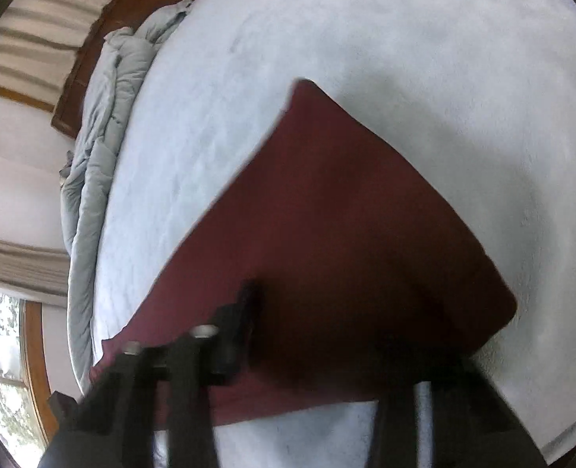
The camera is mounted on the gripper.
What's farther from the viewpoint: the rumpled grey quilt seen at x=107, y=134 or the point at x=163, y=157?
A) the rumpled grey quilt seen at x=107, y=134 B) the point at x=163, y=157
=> A) the rumpled grey quilt seen at x=107, y=134
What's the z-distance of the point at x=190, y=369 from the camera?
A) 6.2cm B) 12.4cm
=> A) 6.2cm
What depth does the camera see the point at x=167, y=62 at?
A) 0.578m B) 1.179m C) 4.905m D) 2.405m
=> A) 0.578m
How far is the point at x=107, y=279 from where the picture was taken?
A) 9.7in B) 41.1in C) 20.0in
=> C) 20.0in
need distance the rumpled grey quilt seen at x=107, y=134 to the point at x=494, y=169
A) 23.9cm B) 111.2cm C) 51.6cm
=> B) 111.2cm
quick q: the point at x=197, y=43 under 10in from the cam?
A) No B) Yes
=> A) No
